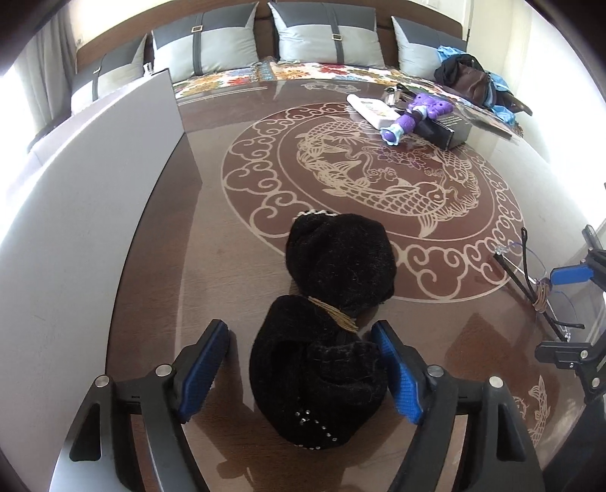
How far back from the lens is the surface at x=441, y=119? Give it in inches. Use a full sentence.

Relative to the camera, the surface at x=441, y=119 sits at a depth of 8.8 inches.

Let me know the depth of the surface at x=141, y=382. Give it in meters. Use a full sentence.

From the lens, the surface at x=141, y=382 is about 0.062 meters away.

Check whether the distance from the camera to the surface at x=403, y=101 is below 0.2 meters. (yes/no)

no

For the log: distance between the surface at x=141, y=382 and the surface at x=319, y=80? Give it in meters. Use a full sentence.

The surface at x=141, y=382 and the surface at x=319, y=80 sit about 0.561 meters from each other.

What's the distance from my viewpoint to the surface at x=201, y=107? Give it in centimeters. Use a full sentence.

From the viewpoint of this photo, the surface at x=201, y=107 is 31.3 centimeters away.

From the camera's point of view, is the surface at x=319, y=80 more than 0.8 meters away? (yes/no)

no

